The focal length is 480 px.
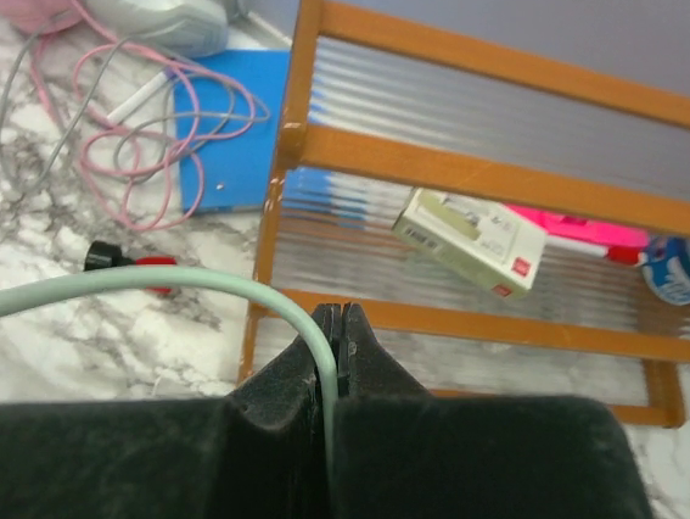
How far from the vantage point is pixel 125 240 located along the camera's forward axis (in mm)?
486

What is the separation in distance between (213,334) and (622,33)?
1.507 feet

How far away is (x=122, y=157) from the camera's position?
51.6 cm

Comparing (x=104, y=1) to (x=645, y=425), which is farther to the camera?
(x=645, y=425)

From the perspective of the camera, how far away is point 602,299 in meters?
0.41

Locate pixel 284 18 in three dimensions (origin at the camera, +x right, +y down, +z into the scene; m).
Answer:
(-0.077, -0.307, 0.604)

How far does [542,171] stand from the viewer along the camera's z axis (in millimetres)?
253

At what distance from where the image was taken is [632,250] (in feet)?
1.37

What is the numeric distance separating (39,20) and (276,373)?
0.57 m

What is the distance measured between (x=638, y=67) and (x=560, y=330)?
245 mm

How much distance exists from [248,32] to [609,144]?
19.29 inches

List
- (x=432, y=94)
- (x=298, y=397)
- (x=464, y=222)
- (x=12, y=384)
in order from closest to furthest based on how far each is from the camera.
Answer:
(x=298, y=397) < (x=432, y=94) < (x=464, y=222) < (x=12, y=384)

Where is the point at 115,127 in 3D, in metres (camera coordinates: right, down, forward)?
(-0.249, -0.143, 0.521)

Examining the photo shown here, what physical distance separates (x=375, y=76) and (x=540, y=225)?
215 mm

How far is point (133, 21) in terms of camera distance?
0.49 meters

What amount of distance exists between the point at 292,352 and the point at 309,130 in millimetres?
144

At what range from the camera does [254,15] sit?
618 millimetres

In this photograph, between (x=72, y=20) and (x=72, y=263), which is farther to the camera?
(x=72, y=20)

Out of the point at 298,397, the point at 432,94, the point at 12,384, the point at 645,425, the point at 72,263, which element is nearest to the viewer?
the point at 298,397

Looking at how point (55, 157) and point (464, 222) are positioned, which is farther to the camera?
point (55, 157)

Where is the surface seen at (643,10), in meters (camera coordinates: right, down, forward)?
(0.241, -0.202, 0.370)

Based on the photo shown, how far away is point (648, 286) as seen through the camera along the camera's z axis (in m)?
0.42

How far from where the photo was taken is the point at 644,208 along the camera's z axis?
0.859 ft
